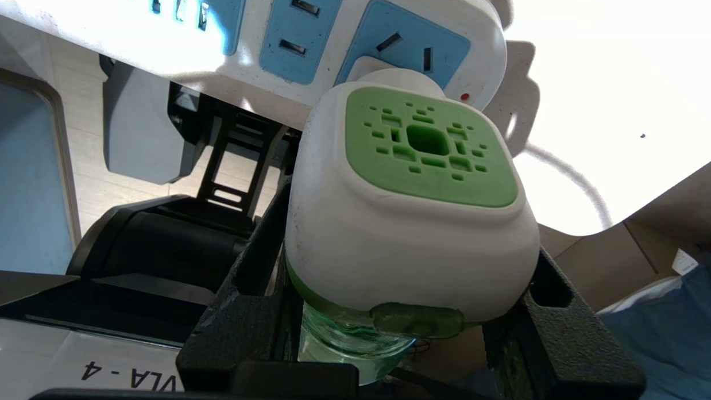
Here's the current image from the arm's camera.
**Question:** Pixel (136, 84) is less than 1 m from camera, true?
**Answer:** Yes

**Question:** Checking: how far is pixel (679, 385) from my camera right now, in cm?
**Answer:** Pixel (679, 385) sits about 95.0 cm away.

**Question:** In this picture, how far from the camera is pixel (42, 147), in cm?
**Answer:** Around 103.8 cm.

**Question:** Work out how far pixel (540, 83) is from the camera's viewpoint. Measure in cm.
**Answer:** 15.5 cm from the camera.

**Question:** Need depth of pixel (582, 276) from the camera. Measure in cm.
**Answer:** It's about 136.6 cm away.

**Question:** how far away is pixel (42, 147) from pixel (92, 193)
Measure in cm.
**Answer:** The distance is about 31.6 cm.

